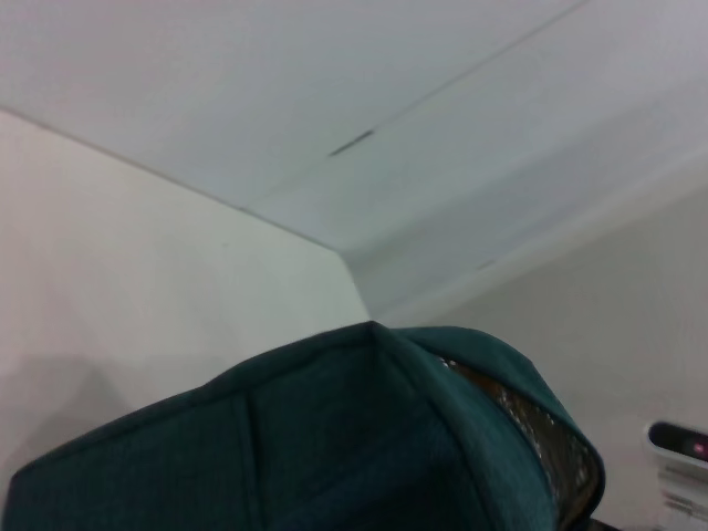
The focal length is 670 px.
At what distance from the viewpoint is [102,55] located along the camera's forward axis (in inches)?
14.28

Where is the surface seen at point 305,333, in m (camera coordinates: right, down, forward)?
(-0.037, 0.059, 0.611)

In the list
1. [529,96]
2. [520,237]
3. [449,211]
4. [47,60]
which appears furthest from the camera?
[520,237]

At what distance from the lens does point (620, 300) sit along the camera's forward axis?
142.8 centimetres

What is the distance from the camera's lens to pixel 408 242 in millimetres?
906

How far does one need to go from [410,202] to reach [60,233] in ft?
1.537

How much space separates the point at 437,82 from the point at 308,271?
0.829 feet

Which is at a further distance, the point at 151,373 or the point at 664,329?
the point at 664,329

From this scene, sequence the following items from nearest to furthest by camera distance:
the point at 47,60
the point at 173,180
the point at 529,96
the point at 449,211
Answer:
the point at 47,60 < the point at 173,180 < the point at 529,96 < the point at 449,211

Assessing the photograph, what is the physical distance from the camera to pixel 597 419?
4.683 ft

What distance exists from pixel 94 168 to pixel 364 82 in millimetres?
197

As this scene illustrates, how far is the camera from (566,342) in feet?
4.734

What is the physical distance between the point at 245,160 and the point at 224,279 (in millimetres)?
95

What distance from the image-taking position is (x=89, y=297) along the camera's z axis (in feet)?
1.166

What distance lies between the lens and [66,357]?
1.043 feet

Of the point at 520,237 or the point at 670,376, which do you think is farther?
the point at 670,376

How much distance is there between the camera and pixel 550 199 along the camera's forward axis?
0.989 m

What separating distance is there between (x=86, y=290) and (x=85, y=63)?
121 mm

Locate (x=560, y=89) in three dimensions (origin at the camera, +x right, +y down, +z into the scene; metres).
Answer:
(0.202, -0.170, 0.642)

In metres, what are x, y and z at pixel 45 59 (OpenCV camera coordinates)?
(-0.154, -0.108, 0.349)

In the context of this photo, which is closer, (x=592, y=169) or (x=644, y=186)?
(x=592, y=169)

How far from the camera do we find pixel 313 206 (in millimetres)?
666

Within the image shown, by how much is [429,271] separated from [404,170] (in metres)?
0.444
